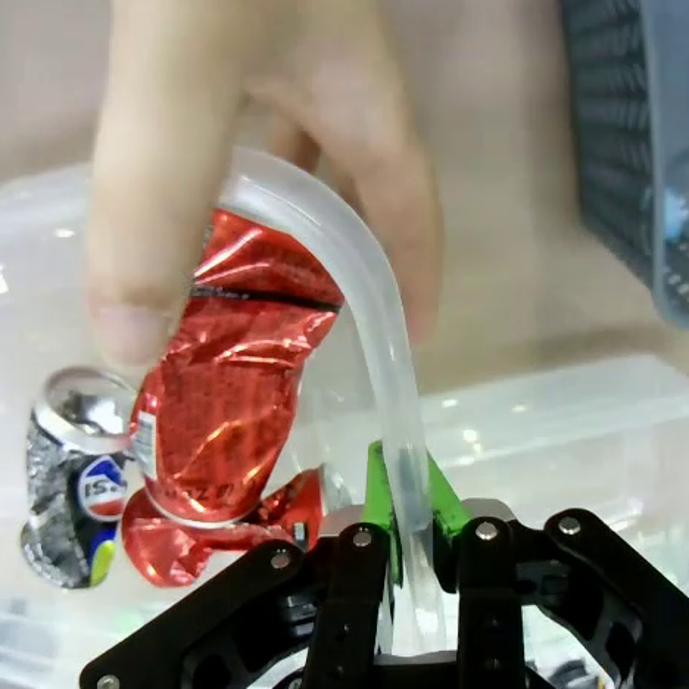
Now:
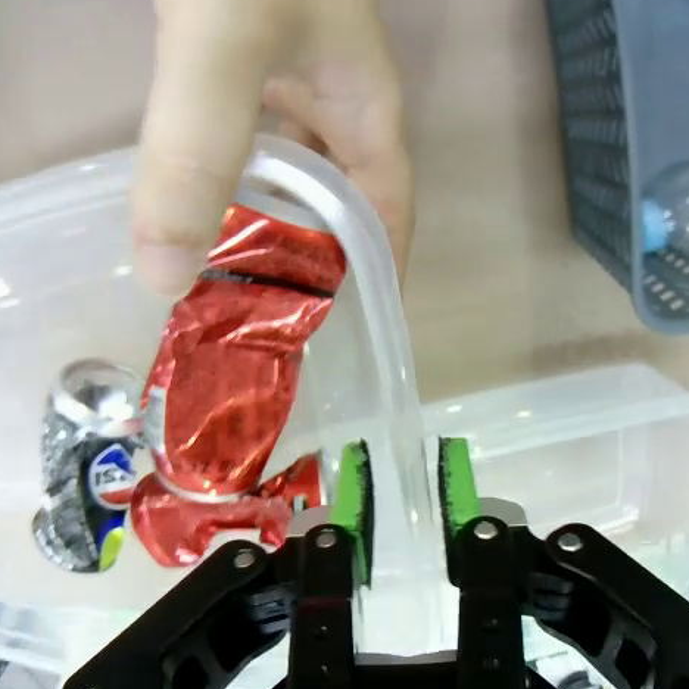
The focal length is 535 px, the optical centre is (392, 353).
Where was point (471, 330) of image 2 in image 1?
[475, 320]
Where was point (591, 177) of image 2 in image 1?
[604, 161]
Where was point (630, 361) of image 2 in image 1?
[638, 353]
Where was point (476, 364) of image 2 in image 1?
[479, 355]
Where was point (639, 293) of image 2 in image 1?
[660, 288]
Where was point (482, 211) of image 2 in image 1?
[488, 195]
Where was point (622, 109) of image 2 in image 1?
[644, 94]
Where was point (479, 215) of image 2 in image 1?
[485, 200]
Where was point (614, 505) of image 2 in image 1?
[619, 499]
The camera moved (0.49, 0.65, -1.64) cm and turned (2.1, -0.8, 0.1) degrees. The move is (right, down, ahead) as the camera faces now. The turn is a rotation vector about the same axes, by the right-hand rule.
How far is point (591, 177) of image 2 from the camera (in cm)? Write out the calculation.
Match in image 1: (604, 161)
Lens distortion: too large to triangulate
Estimated depth ≈ 26.6 cm
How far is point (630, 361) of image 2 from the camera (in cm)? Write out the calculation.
Match in image 1: (638, 353)
Lens distortion: too large to triangulate
Estimated depth ≈ 36.5 cm
